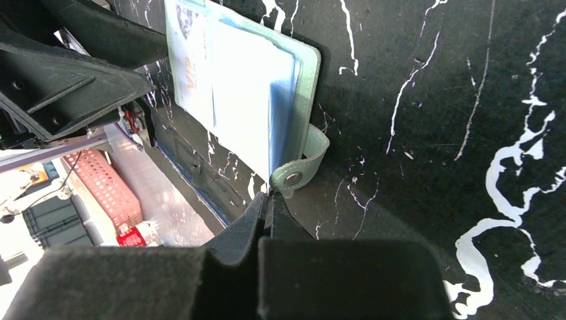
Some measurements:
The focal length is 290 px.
Operator: For my depth test, please say which of pixel (136, 181) and pixel (395, 215) is the farther object.
Robot: pixel (136, 181)
Operator: Would you say pixel (209, 187) is behind pixel (203, 57), depth-wise, from the camera's view? Reply YES or NO.
Robot: YES
Operator: Tell me how far into the scene pixel (210, 172) sits, measured from the camera. (Unit: cm) Digits only.
Robot: 31.4
Operator: Verify: pixel (314, 113) has smaller depth from the camera than pixel (101, 80). Reply YES or NO.
Robot: YES
Operator: How far is pixel (101, 80) from pixel (209, 187)? (Unit: cm) Digits only.
Robot: 16.5
Operator: How far off is pixel (395, 215) from pixel (210, 172)? (Unit: cm) Digits only.
Robot: 21.7
